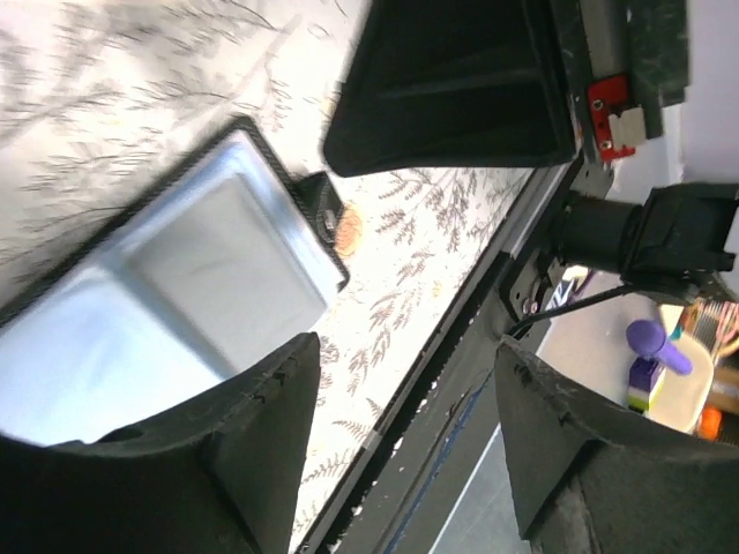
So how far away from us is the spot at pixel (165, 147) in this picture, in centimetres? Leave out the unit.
20.0
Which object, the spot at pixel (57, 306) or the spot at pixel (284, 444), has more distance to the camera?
spot at pixel (57, 306)
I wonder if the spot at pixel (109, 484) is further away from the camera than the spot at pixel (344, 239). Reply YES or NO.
NO
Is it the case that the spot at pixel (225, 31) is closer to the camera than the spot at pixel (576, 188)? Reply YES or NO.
YES
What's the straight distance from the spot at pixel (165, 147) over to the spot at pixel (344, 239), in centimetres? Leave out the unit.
10.3
